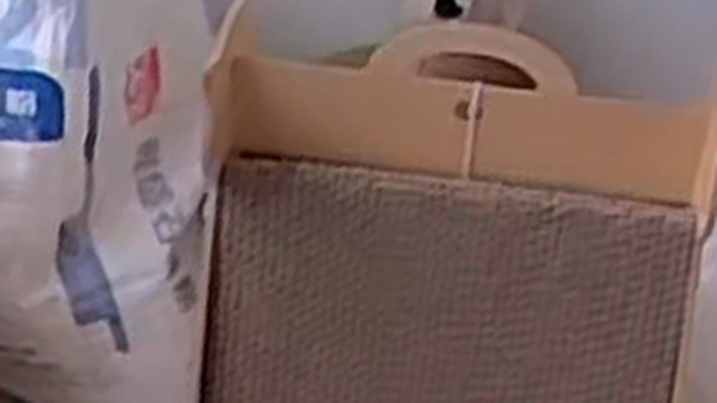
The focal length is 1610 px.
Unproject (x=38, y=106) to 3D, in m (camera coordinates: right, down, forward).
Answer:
(-0.221, -0.065, 1.136)

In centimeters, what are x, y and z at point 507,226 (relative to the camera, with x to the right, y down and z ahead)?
(8.3, 1.4, 89.0)

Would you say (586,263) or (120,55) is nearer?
(586,263)

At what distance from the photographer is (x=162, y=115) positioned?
1.228 metres

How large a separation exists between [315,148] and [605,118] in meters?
0.164

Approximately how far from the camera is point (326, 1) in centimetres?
145.2

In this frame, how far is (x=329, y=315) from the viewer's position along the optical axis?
90.9cm

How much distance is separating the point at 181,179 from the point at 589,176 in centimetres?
41.7

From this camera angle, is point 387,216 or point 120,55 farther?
point 120,55

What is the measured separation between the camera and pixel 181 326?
124.7 centimetres

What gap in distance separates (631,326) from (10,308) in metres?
0.511

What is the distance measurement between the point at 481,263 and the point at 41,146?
39.7cm

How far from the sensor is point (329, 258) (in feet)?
2.947

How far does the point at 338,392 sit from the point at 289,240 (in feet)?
0.316

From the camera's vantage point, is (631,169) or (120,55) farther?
(120,55)

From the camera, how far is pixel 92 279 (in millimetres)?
1215

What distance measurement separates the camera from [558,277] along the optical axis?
90.3 centimetres

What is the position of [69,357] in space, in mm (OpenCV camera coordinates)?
(-219, 119, 1237)

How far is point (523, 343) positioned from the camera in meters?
0.916

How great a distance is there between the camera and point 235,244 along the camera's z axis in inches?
35.18

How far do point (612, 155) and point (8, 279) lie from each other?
50.4 centimetres
